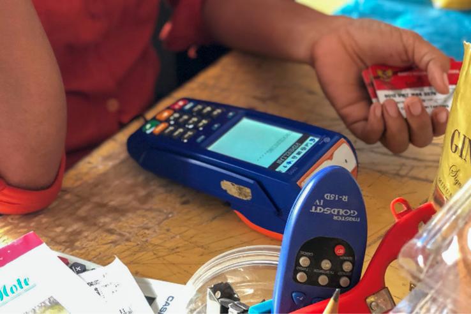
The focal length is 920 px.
From the credit card terminal at pixel (238, 156) to the red and white card at pixel (408, 86) it is 17 centimetres.
The credit card terminal at pixel (238, 156) has a width of 8 centimetres.
From the viewpoint of this photo, the credit card terminal at pixel (238, 156) is 73 centimetres away.
Measured end to end, the red and white card at pixel (408, 86) is approximately 8 centimetres.
Judging from the image, the terminal screen at pixel (263, 144) is about 8 centimetres long.
The estimated depth of the terminal screen at pixel (263, 144) from the camera is 74 centimetres.
